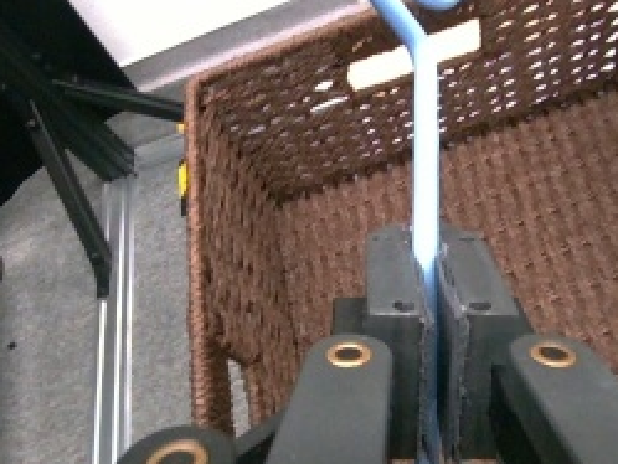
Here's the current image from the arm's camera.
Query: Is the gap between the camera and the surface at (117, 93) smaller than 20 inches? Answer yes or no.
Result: No
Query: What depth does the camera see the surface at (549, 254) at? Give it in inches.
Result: The camera is 11.9 inches from the surface at (549, 254).
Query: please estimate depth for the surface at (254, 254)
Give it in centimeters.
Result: Roughly 30.9 centimeters from the viewpoint.
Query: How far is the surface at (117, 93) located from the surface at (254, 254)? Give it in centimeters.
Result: That's roughly 103.9 centimeters.
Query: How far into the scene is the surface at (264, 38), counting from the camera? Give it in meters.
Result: Somewhere near 1.465 meters.
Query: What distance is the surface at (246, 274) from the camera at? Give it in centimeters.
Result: It's roughly 29.0 centimeters from the lens.
